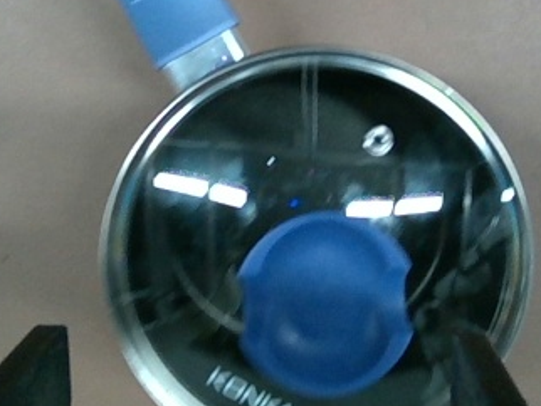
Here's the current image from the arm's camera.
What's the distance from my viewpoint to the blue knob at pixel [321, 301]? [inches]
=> Looks like 8.4in.
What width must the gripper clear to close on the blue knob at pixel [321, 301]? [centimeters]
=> Around 6.2cm, I'd say.
